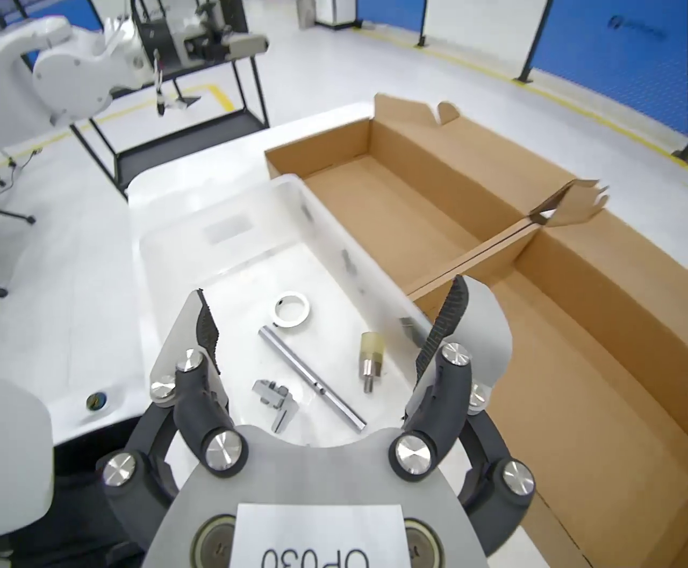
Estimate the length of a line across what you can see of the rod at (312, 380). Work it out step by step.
Actual size ≈ 15.6 cm
Endpoints: (260, 329), (363, 429)
Size in pixels = √((363 - 260)² + (429 - 329)²) = 144 px
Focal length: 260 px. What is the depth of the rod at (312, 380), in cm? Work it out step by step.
Depth = focal length × actual size / size in pixels = 260 × 15.6 / 144 = 28.2 cm
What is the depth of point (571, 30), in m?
1.874
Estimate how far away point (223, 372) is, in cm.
28.8
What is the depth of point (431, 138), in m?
0.460
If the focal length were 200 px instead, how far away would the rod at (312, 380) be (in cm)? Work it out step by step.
Depth = focal length × actual size / size in pixels = 200 × 15.6 / 144 = 21.7 cm
